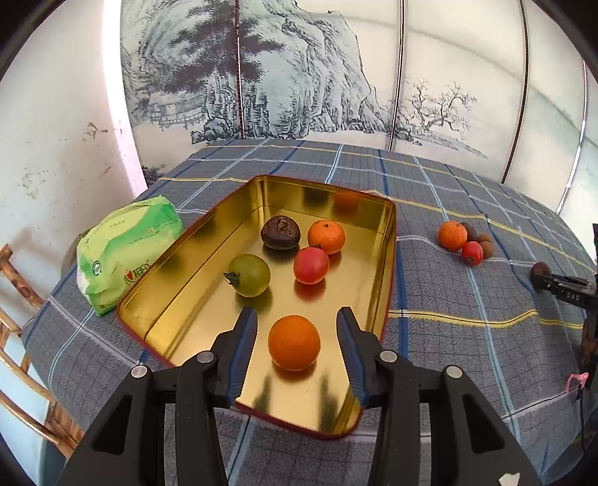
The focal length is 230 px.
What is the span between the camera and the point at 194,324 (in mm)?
177

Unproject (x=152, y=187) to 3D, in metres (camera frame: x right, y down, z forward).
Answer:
(-0.291, -0.135, 0.382)

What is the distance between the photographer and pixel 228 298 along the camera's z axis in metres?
0.199

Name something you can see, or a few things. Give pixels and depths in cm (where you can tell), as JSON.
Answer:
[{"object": "dark brown wrinkled fruit", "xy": [280, 232], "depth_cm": 23.4}, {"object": "red tomato", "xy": [311, 265], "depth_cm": 19.8}, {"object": "orange", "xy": [294, 342], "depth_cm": 13.8}, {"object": "green plastic packet", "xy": [123, 247], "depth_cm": 17.2}, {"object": "green tomato", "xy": [249, 275], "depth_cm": 18.2}, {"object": "gold-lined tin", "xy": [378, 299]}]

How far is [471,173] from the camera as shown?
517 mm

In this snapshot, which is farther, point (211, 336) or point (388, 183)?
point (388, 183)

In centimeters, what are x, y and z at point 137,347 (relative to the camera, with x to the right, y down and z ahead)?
(-13.9, 8.1, 15.3)

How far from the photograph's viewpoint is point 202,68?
51.0cm

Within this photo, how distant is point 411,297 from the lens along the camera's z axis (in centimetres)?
20.1

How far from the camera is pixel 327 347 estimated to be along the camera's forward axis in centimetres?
16.7

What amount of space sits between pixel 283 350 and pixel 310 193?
195 millimetres

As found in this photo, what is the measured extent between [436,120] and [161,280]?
0.822 metres

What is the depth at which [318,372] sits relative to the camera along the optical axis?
0.498 ft

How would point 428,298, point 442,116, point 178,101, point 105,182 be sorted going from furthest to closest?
point 105,182, point 178,101, point 442,116, point 428,298

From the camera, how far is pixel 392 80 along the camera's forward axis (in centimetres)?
50.9

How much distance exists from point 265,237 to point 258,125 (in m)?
0.588

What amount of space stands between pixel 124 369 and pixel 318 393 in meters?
0.160

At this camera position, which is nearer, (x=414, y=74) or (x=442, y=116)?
(x=414, y=74)
